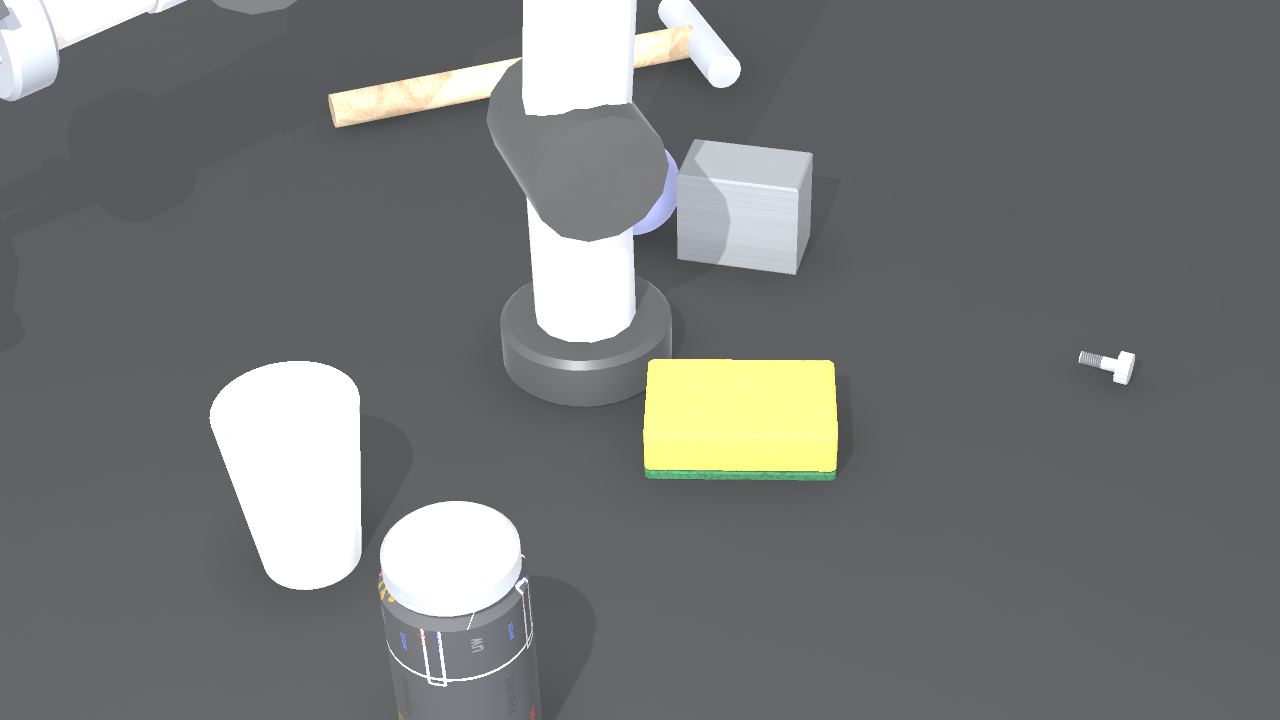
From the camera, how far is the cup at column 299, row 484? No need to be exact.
about 955 millimetres
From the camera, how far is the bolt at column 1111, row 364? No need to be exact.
about 1127 millimetres
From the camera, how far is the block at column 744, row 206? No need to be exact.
about 1204 millimetres
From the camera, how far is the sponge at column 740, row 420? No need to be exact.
about 1062 millimetres
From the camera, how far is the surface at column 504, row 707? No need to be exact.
about 877 millimetres
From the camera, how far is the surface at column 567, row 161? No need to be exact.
about 1023 millimetres
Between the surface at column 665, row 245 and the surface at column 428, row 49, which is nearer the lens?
the surface at column 665, row 245
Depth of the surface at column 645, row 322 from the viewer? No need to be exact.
about 1134 millimetres
